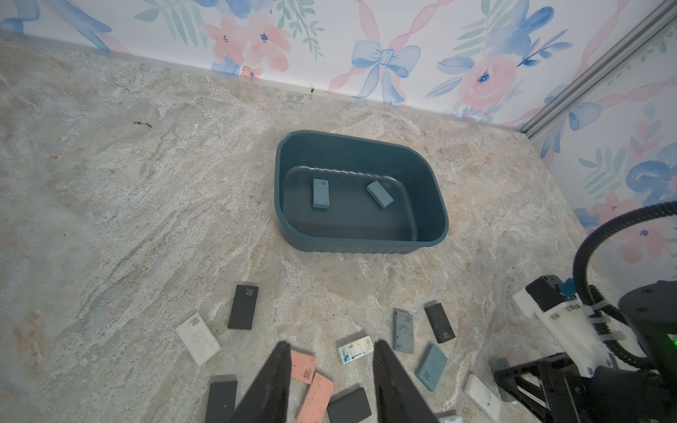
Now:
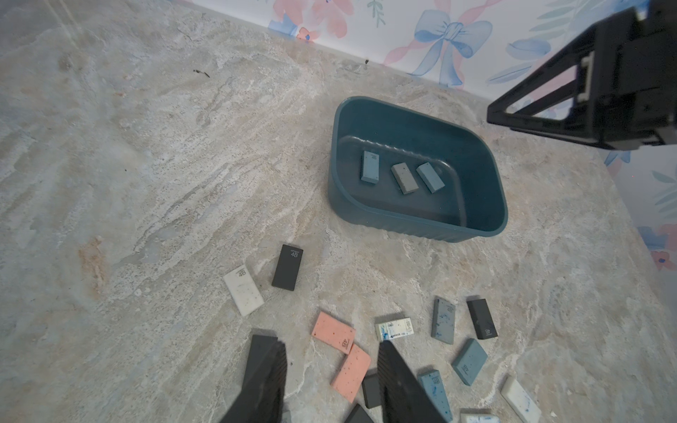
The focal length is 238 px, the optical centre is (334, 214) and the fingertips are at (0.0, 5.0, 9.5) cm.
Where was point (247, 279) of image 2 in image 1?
[200, 327]
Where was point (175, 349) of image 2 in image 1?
[128, 415]
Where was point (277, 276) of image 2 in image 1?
[232, 319]
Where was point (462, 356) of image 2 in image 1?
[423, 364]
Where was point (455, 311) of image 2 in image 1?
[413, 320]
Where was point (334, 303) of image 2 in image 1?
[294, 334]
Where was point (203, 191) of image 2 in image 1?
[151, 244]
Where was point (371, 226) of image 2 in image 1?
[325, 251]
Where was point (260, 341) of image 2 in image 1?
[219, 388]
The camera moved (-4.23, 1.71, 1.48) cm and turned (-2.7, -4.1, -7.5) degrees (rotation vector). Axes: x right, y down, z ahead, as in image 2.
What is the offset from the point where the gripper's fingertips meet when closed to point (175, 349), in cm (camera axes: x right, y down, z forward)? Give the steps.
Match in image 1: (128, 415)
Lens distortion: small
Corrected for the turn = (128, 415) rotated by (2.7, 4.1, 7.5) degrees = (141, 361)
Parallax in x = 141 − 175 = -34 px
Pixels from centre = 141 − 334 = -193 px
Depth = (focal length × move right − pixels from centre × move ahead) / parallax = (238 × (-4.23) − (-193) × 1.48) / (-34) = (-1006.74 − (-285.64)) / (-34) = -721.1 / (-34) = 21.2 cm
Right of the camera ≈ -14.1 cm
Down from the camera ≈ 11.2 cm
Offset = (right, down, depth) − fingertips = (-14.1, 11.2, 21.2) − (0.0, 5.0, 9.5) = (-14.1, 6.2, 11.7) cm
Between the fingers? no
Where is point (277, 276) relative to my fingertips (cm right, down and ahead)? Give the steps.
Match in image 1: (232, 319)
Lens distortion: small
Corrected for the turn = (232, 319) rotated by (2.7, 4.1, 7.5) degrees = (242, 291)
Parallax in x = 242 − 277 = -35 px
Pixels from centre = 242 − 334 = -92 px
Depth = (focal length × move right − pixels from centre × move ahead) / parallax = (238 × (-4.23) − (-92) × 1.48) / (-35) = (-1006.74 − (-136.16)) / (-35) = -870.58 / (-35) = 24.9 cm
Right of the camera ≈ -5.9 cm
Down from the camera ≈ 6.1 cm
Offset = (right, down, depth) − fingertips = (-5.9, 6.1, 24.9) − (0.0, 5.0, 9.5) = (-5.9, 1.1, 15.4) cm
Between the fingers? no
